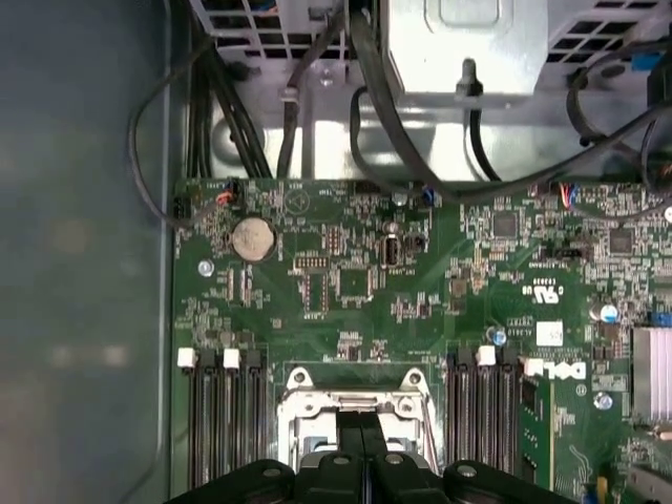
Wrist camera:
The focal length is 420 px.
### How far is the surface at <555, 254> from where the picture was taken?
7.8 inches.

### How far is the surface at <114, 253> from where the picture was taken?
6.1 inches.

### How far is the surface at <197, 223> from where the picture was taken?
8.0 inches.

